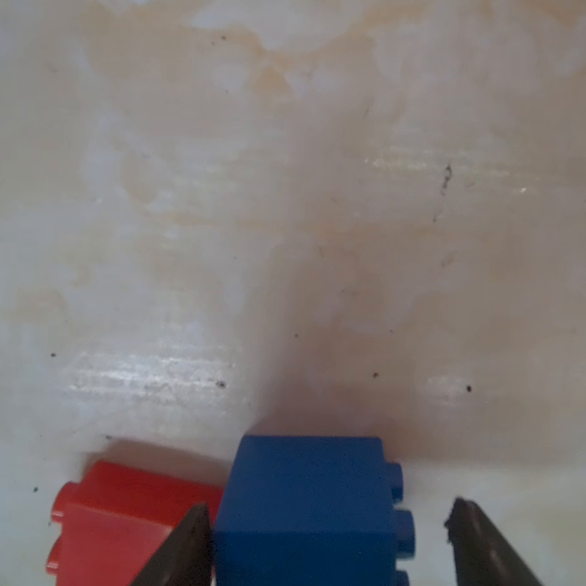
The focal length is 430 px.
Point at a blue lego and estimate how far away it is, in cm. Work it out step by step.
Location: (309, 527)
Endpoints: (215, 545), (414, 545)
Size in the image = 414 - 215 = 199 px
True size ≈ 4.3 cm
Distance = focal length * true size / size in the image = 430 * 4.3 / 199 = 9.3 cm
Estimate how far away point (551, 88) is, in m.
0.10
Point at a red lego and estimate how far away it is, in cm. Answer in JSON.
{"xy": [117, 513], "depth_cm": 10.6}
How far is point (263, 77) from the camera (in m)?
0.10
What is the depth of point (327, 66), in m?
0.10
